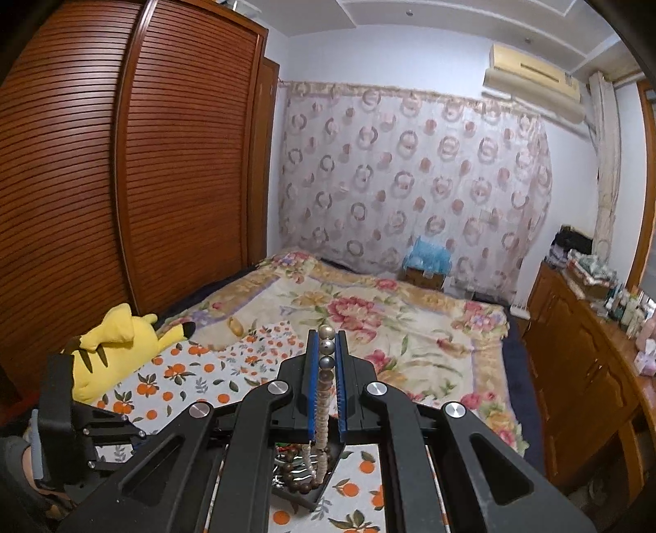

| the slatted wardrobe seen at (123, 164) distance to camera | 0.59 meters |
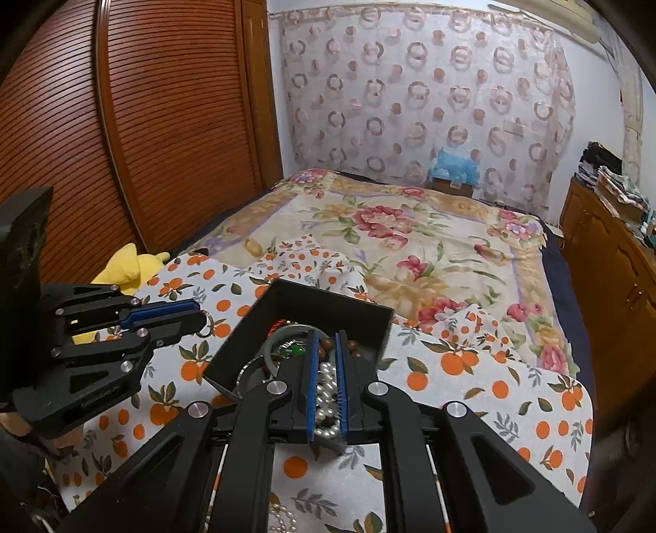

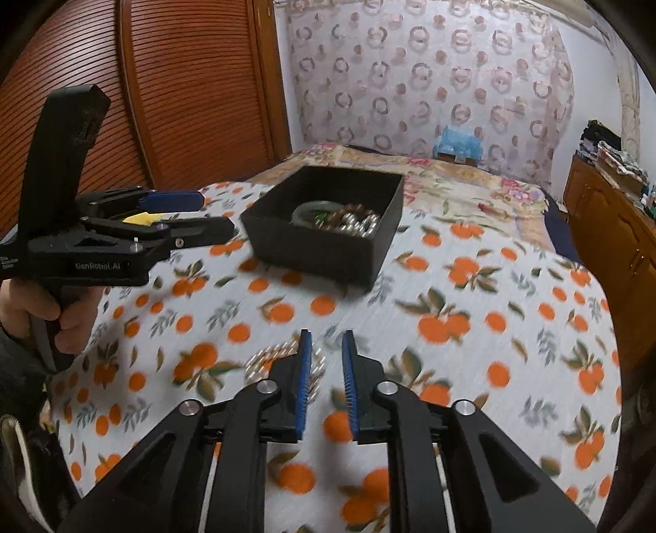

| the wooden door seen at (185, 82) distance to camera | 0.66 meters |
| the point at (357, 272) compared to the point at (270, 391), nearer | the point at (270, 391) |
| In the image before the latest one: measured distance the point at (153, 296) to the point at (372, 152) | 1.91 meters |
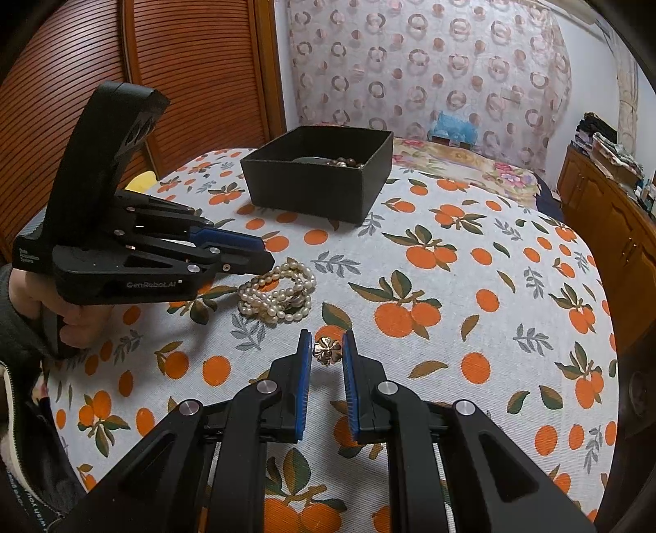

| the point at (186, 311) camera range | 0.17 meters |
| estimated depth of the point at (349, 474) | 0.10 meters |
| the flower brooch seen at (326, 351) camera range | 0.12 meters |
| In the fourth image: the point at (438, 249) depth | 0.20 meters |
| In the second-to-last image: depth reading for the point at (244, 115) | 1.02 meters |
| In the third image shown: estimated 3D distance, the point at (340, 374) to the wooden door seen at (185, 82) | 1.14 meters |
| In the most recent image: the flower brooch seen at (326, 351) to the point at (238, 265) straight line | 0.08 meters |
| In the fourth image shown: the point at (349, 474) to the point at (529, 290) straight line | 0.19 meters |
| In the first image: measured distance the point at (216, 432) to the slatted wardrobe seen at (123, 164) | 0.94 meters |
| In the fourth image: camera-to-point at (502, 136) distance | 1.35 meters |
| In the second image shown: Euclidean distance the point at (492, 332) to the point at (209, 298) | 0.64 meters |
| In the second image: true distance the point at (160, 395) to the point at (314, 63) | 2.22 meters |
